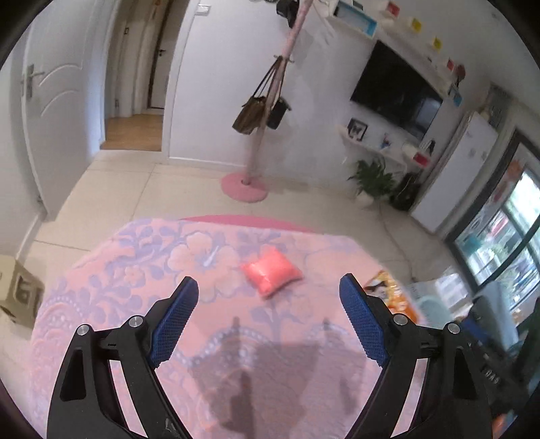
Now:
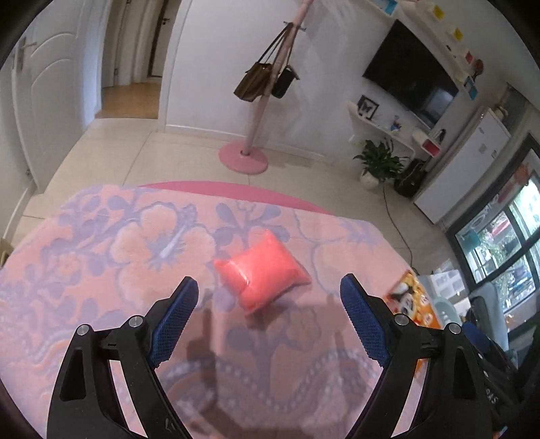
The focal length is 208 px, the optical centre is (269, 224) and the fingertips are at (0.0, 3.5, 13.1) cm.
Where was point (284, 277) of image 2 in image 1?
[286, 273]
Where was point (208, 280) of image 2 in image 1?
[236, 278]
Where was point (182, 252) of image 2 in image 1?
[218, 262]
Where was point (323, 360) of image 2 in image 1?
[316, 330]
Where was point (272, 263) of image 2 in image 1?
[277, 266]
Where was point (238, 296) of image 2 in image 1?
[258, 286]
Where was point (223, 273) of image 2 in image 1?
[247, 272]
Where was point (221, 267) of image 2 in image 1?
[245, 269]
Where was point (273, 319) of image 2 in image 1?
[280, 302]
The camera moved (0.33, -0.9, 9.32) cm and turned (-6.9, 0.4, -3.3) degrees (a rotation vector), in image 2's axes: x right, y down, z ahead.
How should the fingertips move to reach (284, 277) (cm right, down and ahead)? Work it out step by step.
In image 1: (286, 273)
Lens distortion: small
Without the rotation = (286, 273) rotated by (6.9, -0.4, 3.3) degrees = (282, 248)
Parallax in y = 248 - 277 = -29 px
Pixels from centre = 248 - 224 = 24 px
Depth = (focal length * move down - pixels from centre * move ahead) / parallax = (208 * (-0.9) - 24 * 9.32) / (-29) = (-187.2 - 223.68) / (-29) = -410.88 / (-29) = 14.2 cm
Right of the camera = (x - centre x) * depth / focal length = (284 - 269) * 14.2 / 208 = 1.0 cm
Down from the camera = (y - centre y) * depth / focal length = (277 - 224) * 14.2 / 208 = 3.6 cm
Offset = (right, down, depth) - fingertips = (1.0, 3.6, 14.2) - (0.0, 3.5, 13.1) = (1.0, 0.1, 1.1) cm
Between the fingers? maybe
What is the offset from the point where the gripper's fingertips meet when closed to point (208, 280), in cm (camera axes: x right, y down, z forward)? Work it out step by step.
In image 1: (236, 278)
Lens distortion: small
Without the rotation = (236, 278) rotated by (6.9, -0.4, 3.3) degrees = (233, 250)
Parallax in y = 250 - 280 = -30 px
Pixels from centre = 250 - 224 = 26 px
Depth = (focal length * move down - pixels from centre * move ahead) / parallax = (208 * (-0.9) - 26 * 9.32) / (-30) = (-187.2 - 242.32) / (-30) = -429.52 / (-30) = 14.3 cm
Right of the camera: about -4.4 cm
Down from the camera: about 4.1 cm
Offset = (right, down, depth) - fingertips = (-4.4, 4.1, 14.3) - (0.0, 3.5, 13.1) = (-4.4, 0.6, 1.2) cm
Between the fingers? maybe
